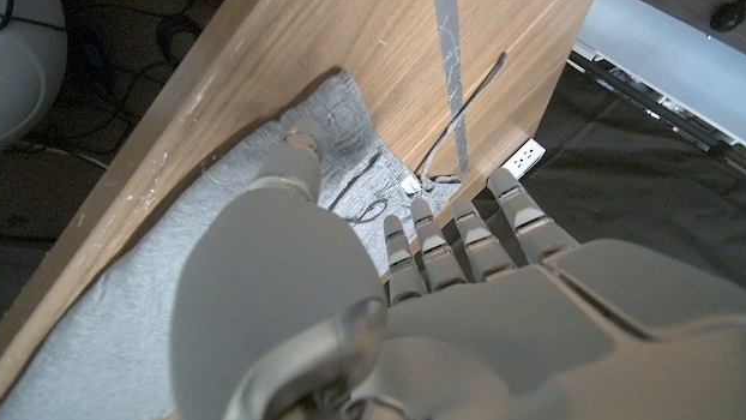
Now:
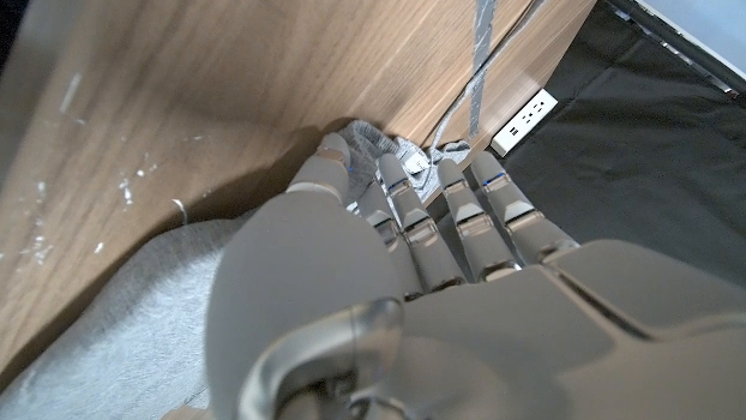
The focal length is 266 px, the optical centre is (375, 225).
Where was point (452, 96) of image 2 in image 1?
[436, 135]
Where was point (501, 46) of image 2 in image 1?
[473, 98]
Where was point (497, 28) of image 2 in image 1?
[466, 84]
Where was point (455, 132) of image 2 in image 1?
[445, 167]
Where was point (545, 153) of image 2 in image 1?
[537, 195]
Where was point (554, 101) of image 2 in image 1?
[543, 149]
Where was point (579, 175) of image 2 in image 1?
[571, 216]
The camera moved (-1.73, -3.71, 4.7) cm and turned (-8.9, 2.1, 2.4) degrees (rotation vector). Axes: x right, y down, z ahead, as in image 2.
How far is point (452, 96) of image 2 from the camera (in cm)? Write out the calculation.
In image 1: (436, 135)
Lens distortion: small, but non-square pixels can throw off triangulation
Estimated depth ≈ 25.5 cm
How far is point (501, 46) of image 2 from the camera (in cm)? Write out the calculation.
In image 1: (473, 98)
Lens distortion: small, but non-square pixels can throw off triangulation
Estimated depth ≈ 24.2 cm
